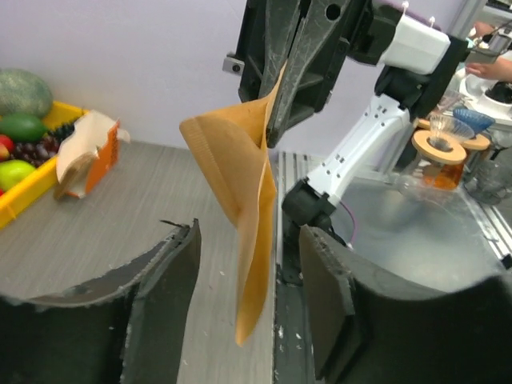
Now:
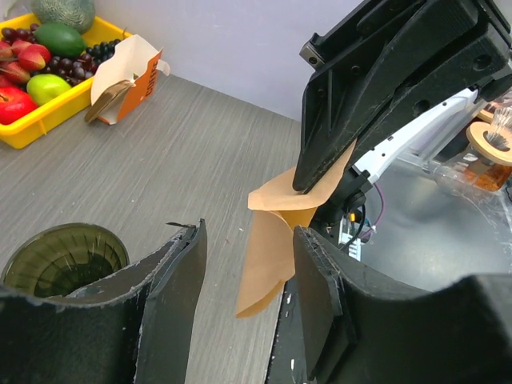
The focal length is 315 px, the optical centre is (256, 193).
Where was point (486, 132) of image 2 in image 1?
[428, 138]
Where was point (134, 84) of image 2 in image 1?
[96, 155]
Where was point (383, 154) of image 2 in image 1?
[338, 175]
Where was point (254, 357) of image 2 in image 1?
out of view
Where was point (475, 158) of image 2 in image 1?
[427, 162]
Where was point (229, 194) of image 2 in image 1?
[205, 241]
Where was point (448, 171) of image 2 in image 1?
[408, 179]
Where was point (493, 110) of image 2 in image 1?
[429, 119]
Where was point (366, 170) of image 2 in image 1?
[325, 192]
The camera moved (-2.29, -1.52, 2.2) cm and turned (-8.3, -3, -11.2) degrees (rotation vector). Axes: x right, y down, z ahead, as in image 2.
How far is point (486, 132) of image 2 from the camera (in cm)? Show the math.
Same point in image 1: (428, 138)
Lens distortion: small
Without the rotation = (428, 138) rotated by (8.3, 3, 11.2) degrees = (468, 126)
Disparity in x = 468 - 486 = -18 px
Pixels from centre = 468 - 256 = 212 px
Depth = (focal length × move right - pixels from centre × move ahead) / disparity = (315 × (-2.29) - 212 × 2.2) / (-18) = (-721.35 - 466.4) / (-18) = -1187.75 / (-18) = 66.0 cm
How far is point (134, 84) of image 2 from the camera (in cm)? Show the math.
Same point in image 1: (96, 155)
Lens distortion: small
Without the rotation = (96, 155) rotated by (8.3, 3, 11.2) degrees = (126, 80)
Disparity in x = 126 - 134 = -8 px, too small to triangulate
Depth by eye ≈ 57.7 cm
